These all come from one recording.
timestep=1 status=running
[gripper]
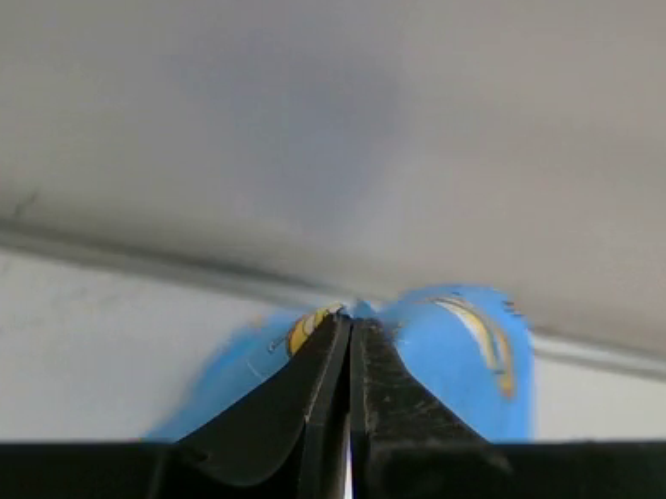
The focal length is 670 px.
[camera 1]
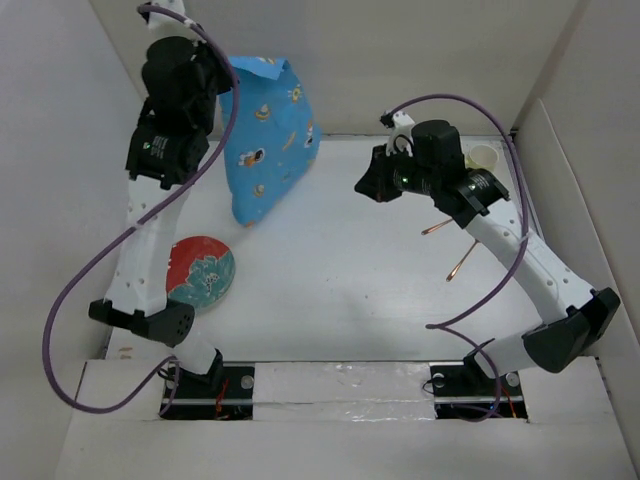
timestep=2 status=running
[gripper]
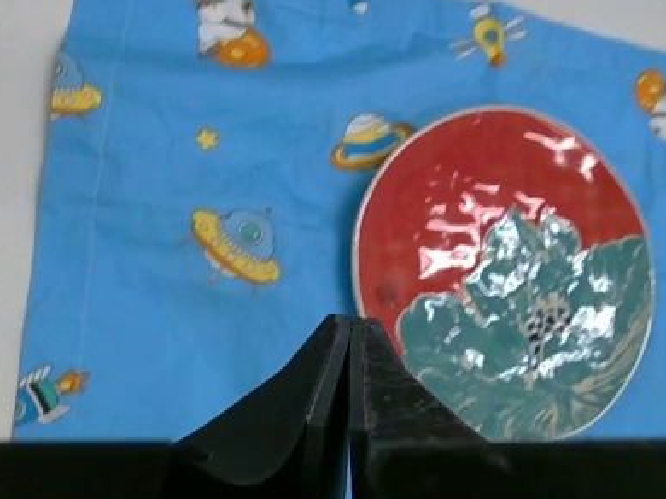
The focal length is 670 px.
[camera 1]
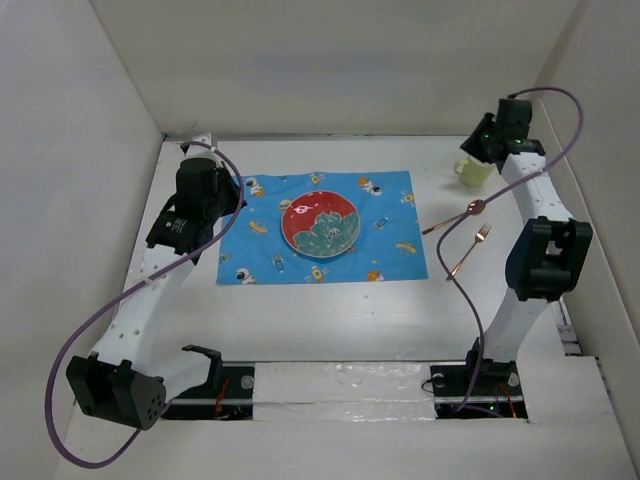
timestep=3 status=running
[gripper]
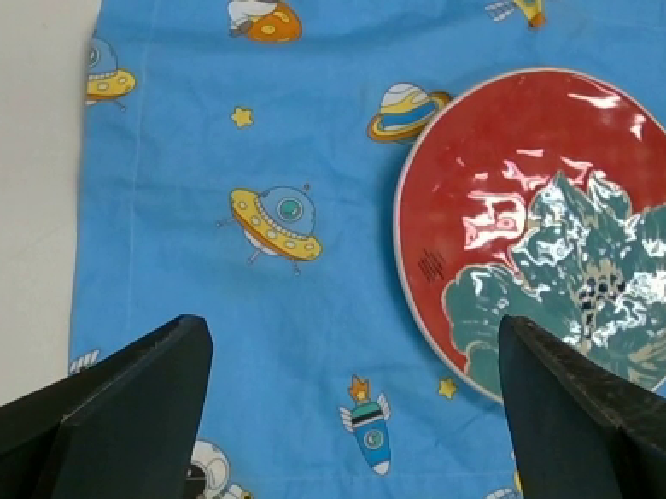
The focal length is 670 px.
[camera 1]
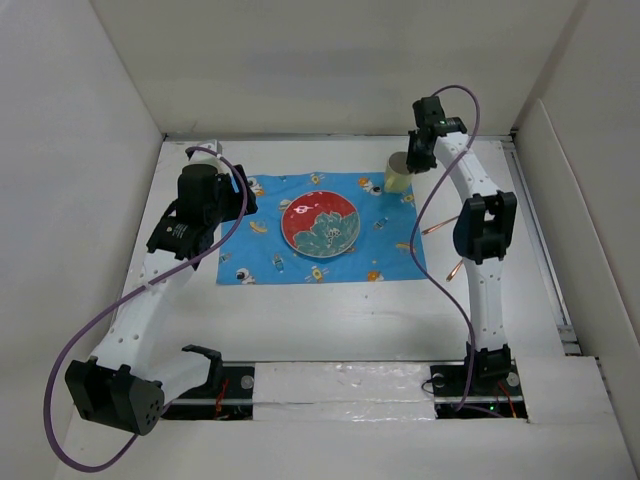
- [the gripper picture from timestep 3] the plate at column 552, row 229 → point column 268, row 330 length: 18.6 centimetres
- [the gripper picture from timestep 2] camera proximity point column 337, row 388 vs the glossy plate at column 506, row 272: Point column 337, row 388
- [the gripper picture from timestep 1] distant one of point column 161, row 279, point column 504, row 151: Point column 161, row 279
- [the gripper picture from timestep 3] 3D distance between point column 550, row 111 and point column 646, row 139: 6.9 centimetres
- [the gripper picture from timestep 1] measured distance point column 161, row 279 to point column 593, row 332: 47.5 centimetres
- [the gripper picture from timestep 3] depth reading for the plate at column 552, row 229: 41.1 centimetres
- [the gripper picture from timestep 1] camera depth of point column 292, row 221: 64.0 centimetres
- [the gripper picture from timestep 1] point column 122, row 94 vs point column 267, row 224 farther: Point column 267, row 224
